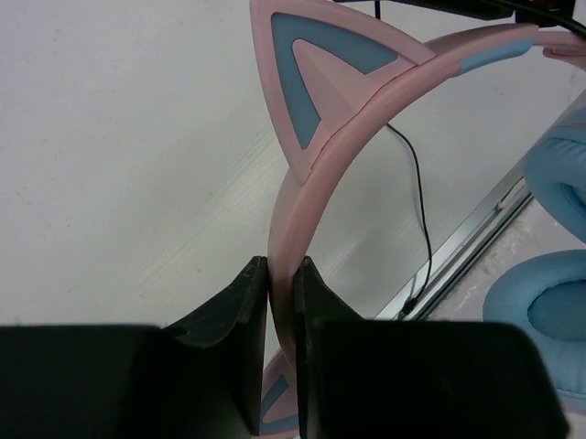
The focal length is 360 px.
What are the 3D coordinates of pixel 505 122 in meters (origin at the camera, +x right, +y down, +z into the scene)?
(0.229, -0.111, 0.385)

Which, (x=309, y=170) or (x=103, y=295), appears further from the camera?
(x=103, y=295)

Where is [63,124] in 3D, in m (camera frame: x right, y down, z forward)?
(-0.233, -0.100, 0.355)

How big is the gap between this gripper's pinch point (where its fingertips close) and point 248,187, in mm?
226

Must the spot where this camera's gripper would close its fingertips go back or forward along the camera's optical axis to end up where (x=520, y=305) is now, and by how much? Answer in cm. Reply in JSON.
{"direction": "forward", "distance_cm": 3.7}

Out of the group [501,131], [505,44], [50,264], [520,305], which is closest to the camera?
[505,44]

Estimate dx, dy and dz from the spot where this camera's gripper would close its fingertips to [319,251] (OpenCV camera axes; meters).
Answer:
(0.030, 0.012, 0.217)

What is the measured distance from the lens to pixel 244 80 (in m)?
0.369

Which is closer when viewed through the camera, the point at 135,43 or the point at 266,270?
the point at 266,270

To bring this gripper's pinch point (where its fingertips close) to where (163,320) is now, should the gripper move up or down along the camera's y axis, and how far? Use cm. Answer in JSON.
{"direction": "down", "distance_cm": 7.9}

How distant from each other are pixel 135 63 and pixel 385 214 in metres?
0.300

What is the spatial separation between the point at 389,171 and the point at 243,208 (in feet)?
0.515

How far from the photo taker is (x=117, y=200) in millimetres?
356

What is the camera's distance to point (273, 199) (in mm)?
366

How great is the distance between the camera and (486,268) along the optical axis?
370mm

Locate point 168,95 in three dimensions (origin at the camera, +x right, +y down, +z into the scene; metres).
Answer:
(-0.129, -0.132, 0.363)

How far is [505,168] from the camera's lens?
1.256ft

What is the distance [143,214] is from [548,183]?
1.088 ft

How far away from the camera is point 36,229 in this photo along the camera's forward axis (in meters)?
0.349

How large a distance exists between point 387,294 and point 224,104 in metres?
0.257

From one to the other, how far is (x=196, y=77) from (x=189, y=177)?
0.105 meters

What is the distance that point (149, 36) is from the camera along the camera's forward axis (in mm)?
365

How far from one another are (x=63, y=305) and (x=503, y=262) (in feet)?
1.469

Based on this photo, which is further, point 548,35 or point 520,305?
point 520,305

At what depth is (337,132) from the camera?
0.111 m

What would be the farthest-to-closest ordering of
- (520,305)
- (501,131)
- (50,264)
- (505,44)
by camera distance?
1. (501,131)
2. (50,264)
3. (520,305)
4. (505,44)

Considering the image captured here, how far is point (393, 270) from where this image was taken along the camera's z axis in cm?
37.0
